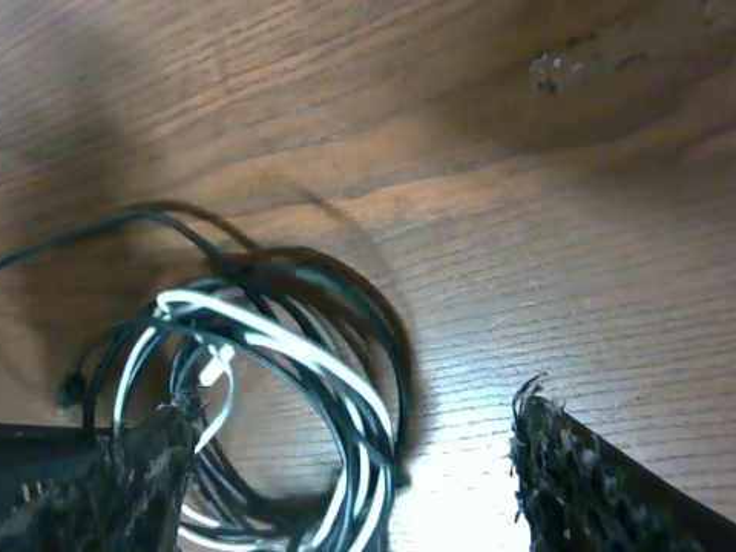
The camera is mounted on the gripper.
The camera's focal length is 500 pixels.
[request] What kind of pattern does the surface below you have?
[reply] It has a brown wood grain pattern with darker streaks.
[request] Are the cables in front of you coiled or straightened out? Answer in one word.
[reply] Coiled
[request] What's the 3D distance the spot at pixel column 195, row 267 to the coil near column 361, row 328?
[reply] 0.090 m
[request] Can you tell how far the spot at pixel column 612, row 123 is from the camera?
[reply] 0.181 m
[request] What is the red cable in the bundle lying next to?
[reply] There is no red cable in the bundle; the cables are black and white.
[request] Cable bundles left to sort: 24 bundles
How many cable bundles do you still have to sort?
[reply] 24 bundles
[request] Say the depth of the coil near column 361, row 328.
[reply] 0.217 m
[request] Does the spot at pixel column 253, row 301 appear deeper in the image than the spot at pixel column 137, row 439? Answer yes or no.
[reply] Yes
